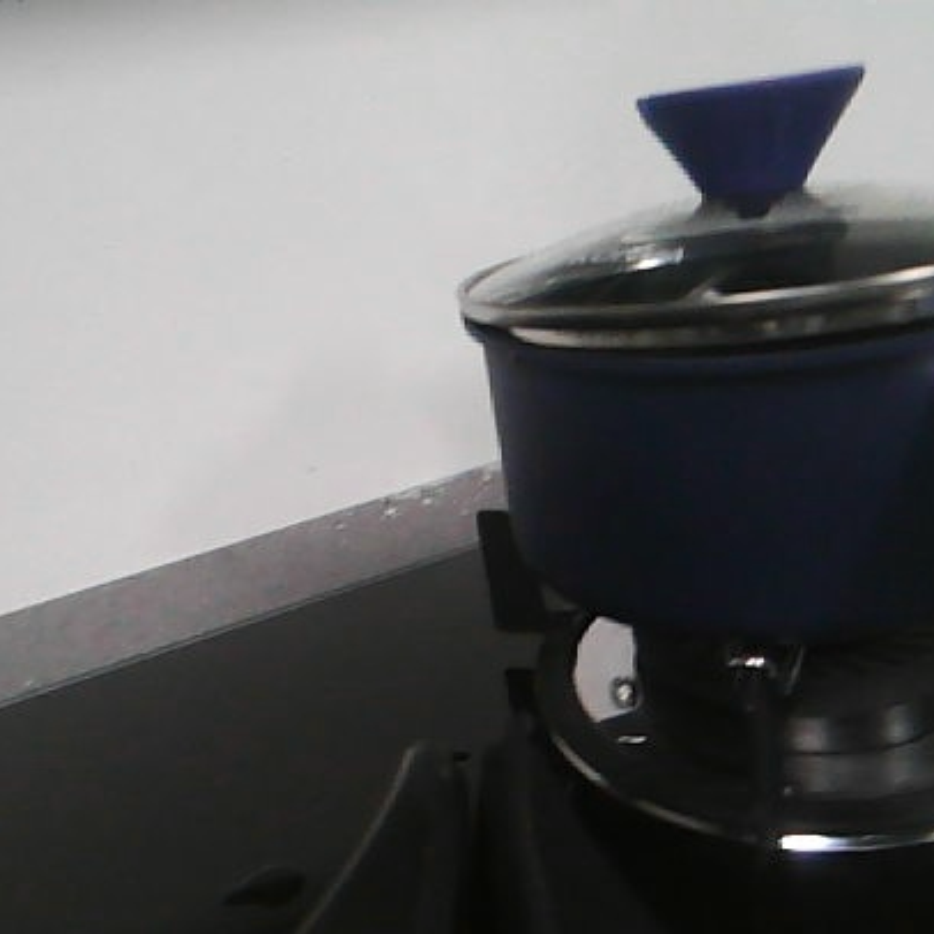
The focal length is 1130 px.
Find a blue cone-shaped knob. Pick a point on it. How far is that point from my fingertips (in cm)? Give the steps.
Where the fingertips would meet: pixel (468, 828), depth ≈ 11.6 cm
Blue cone-shaped knob: pixel (748, 132), depth ≈ 29.5 cm
Ahead = object depth − fingertip depth = 29.5 − 11.6 = 17.9 cm
Right of the fingertips ≈ 7.2 cm
Down from the fingertips ≈ -13.0 cm
Straight-line distance = √(ahead² + right² + down²) = √(17.9² + 7.2² + (-13.0)²) = 23.3 cm
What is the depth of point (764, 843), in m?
0.311
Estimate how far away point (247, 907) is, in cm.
32.8
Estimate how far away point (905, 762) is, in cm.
32.7
